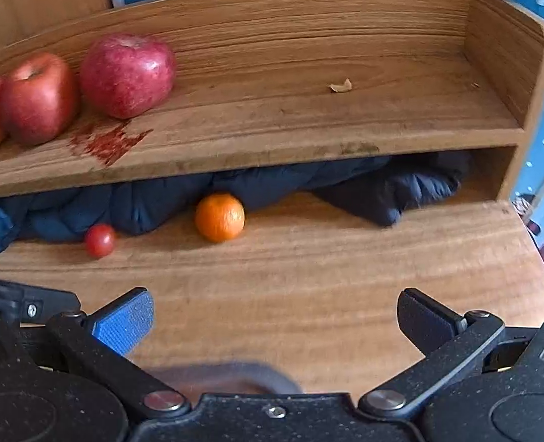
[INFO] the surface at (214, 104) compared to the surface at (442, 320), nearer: The surface at (442, 320)
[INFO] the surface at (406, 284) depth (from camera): 0.217 m
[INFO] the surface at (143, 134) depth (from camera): 0.235 m
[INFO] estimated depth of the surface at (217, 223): 0.242 m
